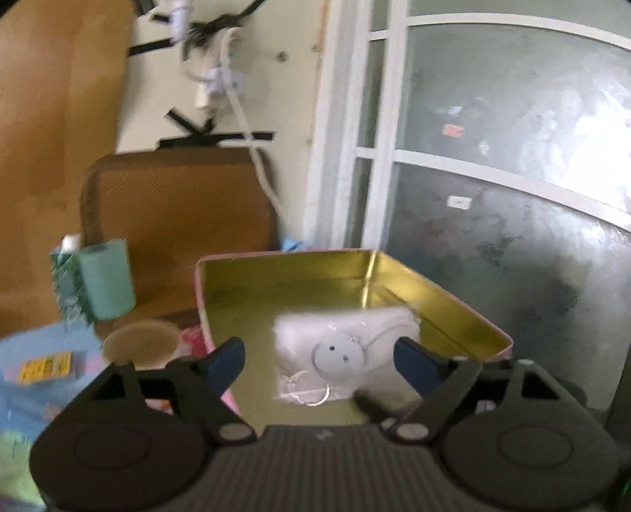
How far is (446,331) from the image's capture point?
1.190 ft

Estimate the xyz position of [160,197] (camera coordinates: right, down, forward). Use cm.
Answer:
(-24.3, -9.4, 42.2)

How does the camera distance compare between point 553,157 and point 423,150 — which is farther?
point 423,150

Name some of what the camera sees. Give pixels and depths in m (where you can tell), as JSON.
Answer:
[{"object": "gold-lined tin", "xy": [437, 314], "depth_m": 0.380}, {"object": "white packet", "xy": [344, 342]}]

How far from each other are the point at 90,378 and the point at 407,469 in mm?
336

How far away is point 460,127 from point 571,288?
291 millimetres

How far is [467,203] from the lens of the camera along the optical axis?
1.354ft

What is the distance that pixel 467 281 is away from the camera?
43.4cm

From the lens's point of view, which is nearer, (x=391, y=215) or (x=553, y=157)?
(x=553, y=157)

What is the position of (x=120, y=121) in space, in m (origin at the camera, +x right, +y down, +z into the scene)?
(-0.299, -0.210, 0.355)

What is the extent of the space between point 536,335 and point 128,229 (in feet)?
2.120

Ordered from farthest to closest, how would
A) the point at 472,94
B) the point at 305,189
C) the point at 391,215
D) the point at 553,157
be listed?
the point at 305,189
the point at 391,215
the point at 472,94
the point at 553,157

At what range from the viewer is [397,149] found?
48.8 cm

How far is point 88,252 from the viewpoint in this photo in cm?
32.8

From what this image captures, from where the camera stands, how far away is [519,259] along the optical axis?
14.32 inches

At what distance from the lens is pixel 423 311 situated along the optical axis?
1.339 feet

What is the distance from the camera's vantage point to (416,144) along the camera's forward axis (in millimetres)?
463

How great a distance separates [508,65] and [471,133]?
0.135 meters
